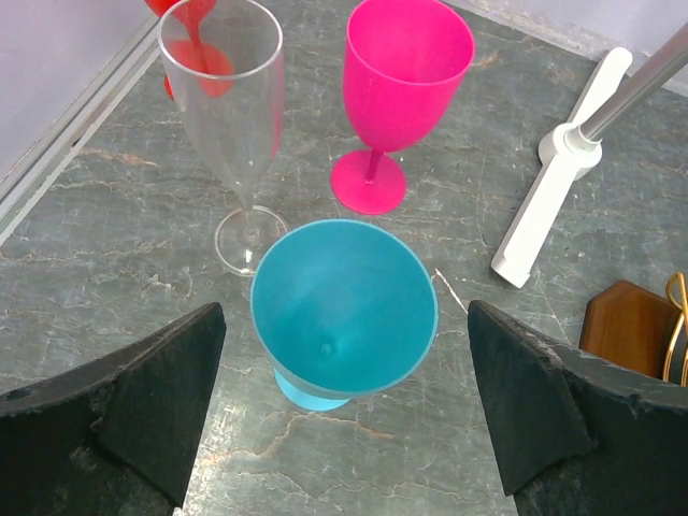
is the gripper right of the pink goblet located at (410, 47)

No

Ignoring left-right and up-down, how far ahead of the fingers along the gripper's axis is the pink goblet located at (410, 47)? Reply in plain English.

Along the tool axis, the pink goblet located at (410, 47) sits beyond the tool tip by 23.5 cm.

